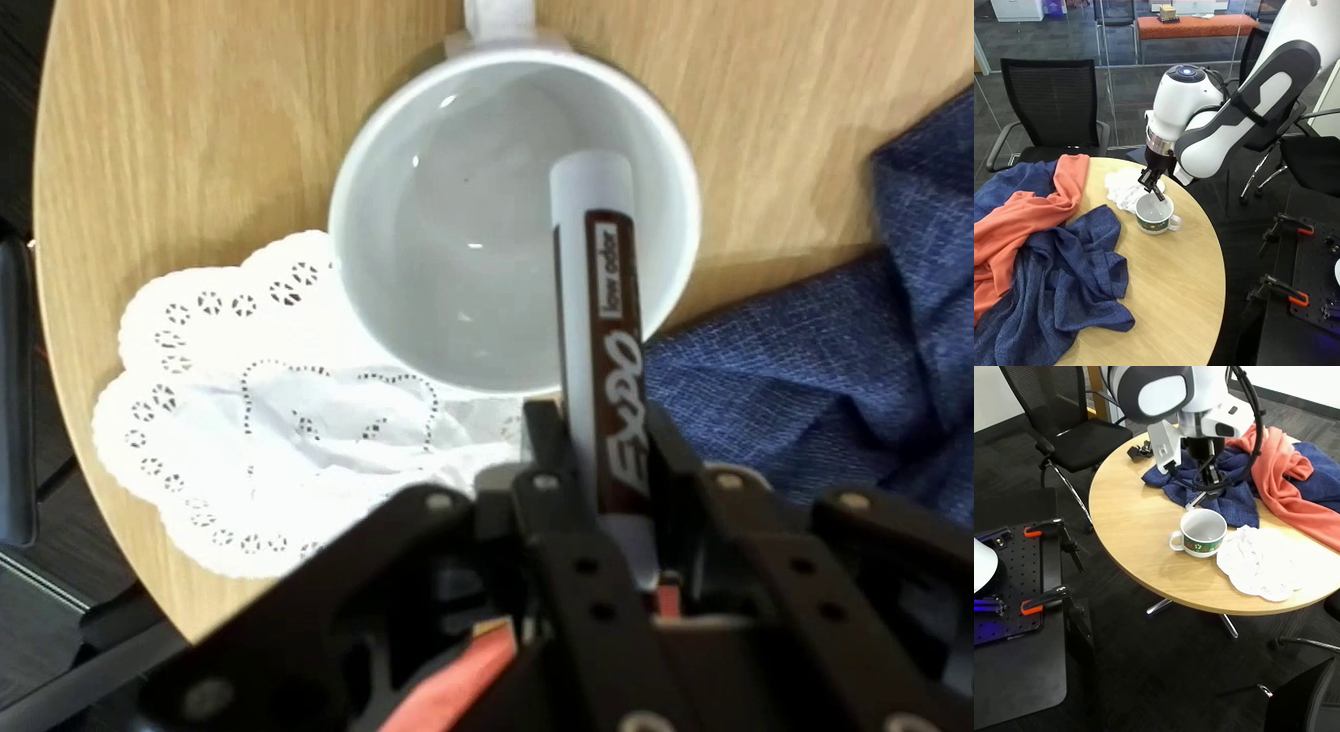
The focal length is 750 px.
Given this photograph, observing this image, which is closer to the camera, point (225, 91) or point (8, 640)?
point (225, 91)

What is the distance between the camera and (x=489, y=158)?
1.028ft

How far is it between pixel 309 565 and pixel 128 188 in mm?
271

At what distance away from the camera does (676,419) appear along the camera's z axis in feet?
1.282

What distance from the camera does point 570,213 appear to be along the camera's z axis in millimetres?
173

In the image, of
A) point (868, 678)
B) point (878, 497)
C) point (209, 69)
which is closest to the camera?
point (868, 678)

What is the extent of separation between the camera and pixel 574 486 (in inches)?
5.07

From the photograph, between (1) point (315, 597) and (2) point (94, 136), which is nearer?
(1) point (315, 597)

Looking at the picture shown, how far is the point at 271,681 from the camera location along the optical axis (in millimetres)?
83

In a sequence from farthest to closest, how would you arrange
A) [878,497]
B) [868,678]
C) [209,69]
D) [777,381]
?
[777,381] > [209,69] > [878,497] > [868,678]

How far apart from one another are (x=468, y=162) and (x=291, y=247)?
0.291ft

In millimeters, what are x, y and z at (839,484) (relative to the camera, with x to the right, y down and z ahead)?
(179, 60, 389)

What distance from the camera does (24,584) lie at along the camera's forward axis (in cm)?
159.4

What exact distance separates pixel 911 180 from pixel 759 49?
0.081m

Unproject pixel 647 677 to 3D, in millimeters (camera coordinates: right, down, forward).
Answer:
(16, 31, 76)

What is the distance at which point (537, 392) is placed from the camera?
0.276 meters

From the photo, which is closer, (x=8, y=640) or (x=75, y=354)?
(x=75, y=354)

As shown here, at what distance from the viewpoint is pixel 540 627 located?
0.096m

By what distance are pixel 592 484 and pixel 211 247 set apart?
0.249 m

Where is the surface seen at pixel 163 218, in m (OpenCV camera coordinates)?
(-0.144, -0.065, 0.326)

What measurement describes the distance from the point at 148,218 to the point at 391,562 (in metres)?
0.277

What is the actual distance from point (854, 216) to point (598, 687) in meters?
0.323

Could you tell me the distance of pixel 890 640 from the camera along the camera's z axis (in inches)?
3.37
